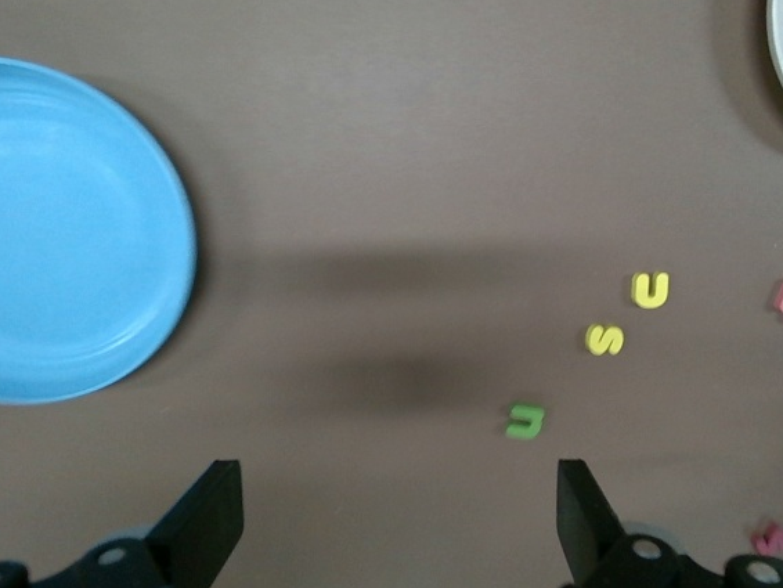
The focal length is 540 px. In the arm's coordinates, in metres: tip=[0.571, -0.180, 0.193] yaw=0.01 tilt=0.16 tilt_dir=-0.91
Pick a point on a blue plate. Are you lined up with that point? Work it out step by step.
Blue plate: pixel (90, 219)
Spot straight below the gripper: (389, 298)
Gap right in the picture ~ -0.179 m
Gap up in the picture ~ 0.059 m
Picture right, in the arm's axes = (cos(yaw), sin(yaw)) = (cos(0.01), sin(0.01)) = (1.000, 0.010)
Picture up, in the arm's axes = (-sin(yaw), cos(yaw)) = (-0.010, 1.000)
Move = gap right * picture right + gap up * picture up = -0.179 * (1.000, 0.010) + 0.059 * (-0.010, 1.000) = (-0.180, 0.057) m
Goal = tip + move = (0.571, -0.180) + (-0.180, 0.057) = (0.391, -0.123) m
Distance to move = sqrt((-0.180)**2 + 0.057**2) = 0.189 m
Lined up (within 0.02 m)? 0.189 >= 0.02, so no
